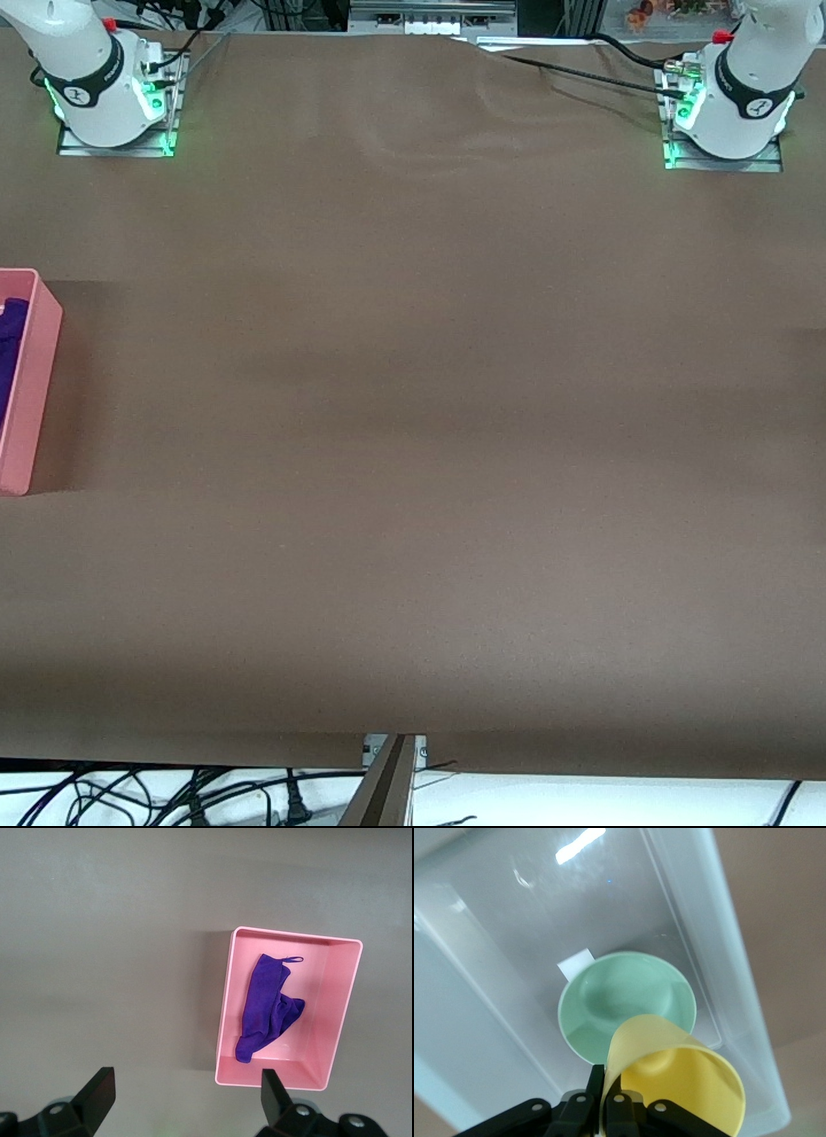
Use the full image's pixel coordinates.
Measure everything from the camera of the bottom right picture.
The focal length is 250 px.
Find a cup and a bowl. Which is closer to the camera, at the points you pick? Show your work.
Cup: pixel (690, 1085), depth ≈ 20.6 cm
Bowl: pixel (620, 1001), depth ≈ 25.2 cm
Comparison: 20.6 < 25.2
Closer to the camera: cup
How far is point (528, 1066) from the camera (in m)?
0.28
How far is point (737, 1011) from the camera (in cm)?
26.1
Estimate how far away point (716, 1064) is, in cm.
17.8
